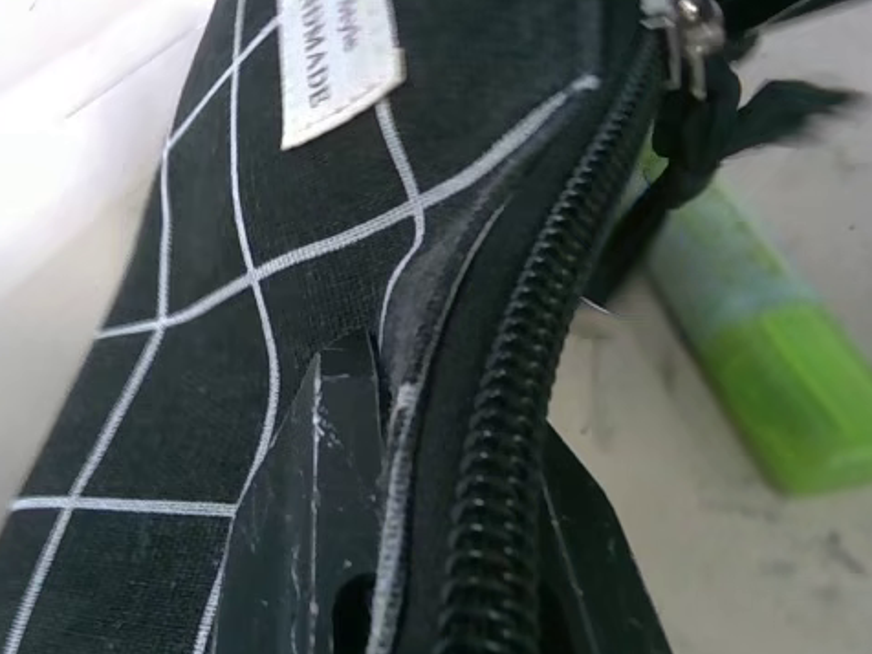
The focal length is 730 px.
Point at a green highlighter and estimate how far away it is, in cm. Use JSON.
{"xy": [823, 424], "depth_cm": 13.3}
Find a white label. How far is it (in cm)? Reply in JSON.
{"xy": [341, 61], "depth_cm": 11.8}
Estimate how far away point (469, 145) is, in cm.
9.4
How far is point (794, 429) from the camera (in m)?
0.14
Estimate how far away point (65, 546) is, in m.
0.12
